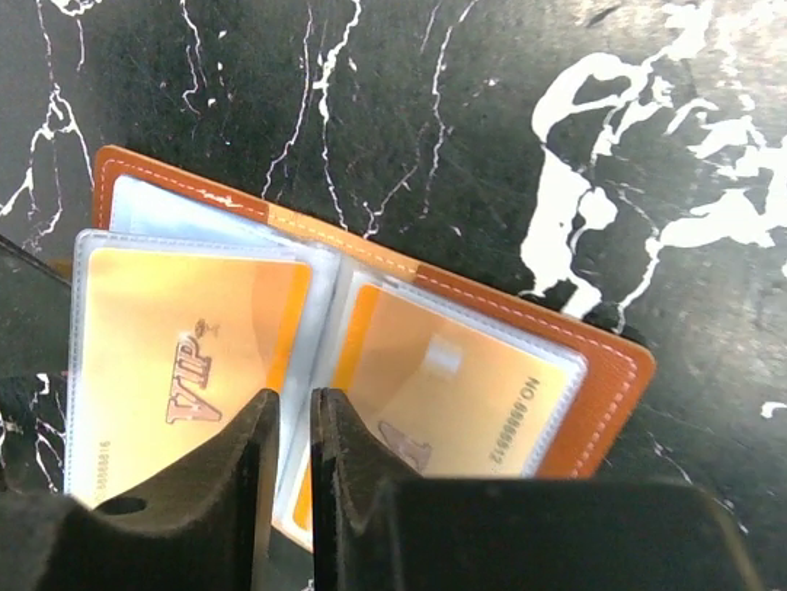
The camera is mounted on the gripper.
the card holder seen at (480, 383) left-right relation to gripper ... Right.
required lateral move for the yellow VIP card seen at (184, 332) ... Left.
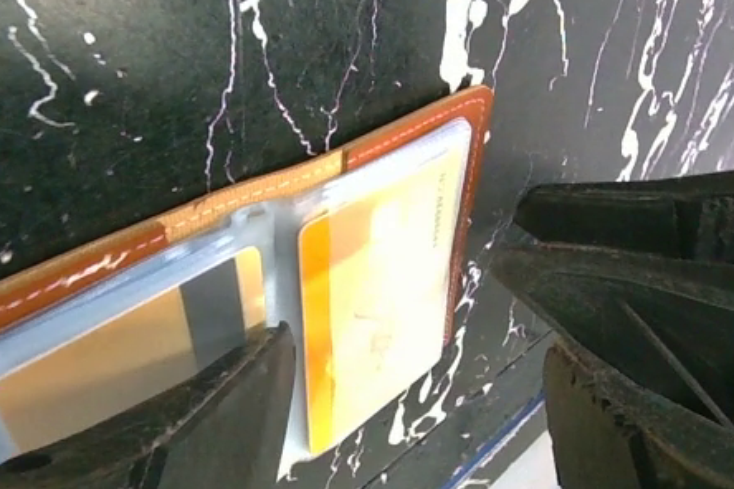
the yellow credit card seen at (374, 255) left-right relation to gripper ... Left.
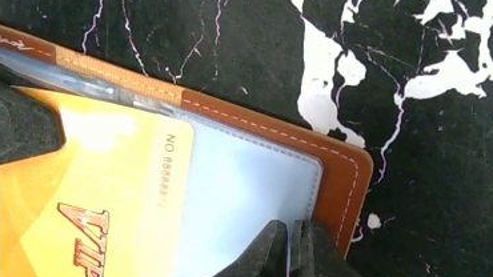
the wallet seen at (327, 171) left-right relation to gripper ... Right.
